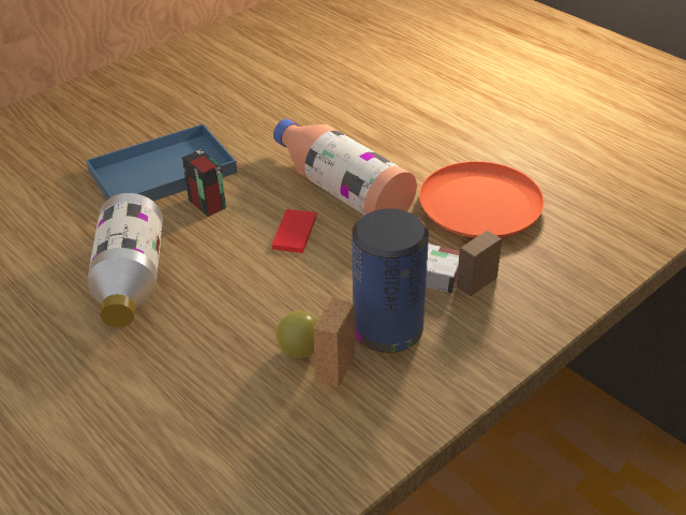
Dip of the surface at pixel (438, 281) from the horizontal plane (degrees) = 90
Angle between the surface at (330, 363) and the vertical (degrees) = 0
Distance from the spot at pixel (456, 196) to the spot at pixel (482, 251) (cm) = 16
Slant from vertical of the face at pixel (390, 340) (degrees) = 0
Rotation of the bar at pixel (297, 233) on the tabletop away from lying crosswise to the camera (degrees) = 78
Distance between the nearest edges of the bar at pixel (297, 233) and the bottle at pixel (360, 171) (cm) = 3
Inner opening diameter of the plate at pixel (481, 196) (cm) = 13
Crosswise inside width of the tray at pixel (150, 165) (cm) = 9
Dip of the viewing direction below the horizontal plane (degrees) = 41
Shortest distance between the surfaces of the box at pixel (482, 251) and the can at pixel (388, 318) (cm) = 6
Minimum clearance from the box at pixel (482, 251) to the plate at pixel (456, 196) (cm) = 4
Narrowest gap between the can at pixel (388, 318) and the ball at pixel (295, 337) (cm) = 3
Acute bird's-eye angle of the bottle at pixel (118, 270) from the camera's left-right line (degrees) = 85
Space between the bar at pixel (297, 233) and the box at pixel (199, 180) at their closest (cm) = 7
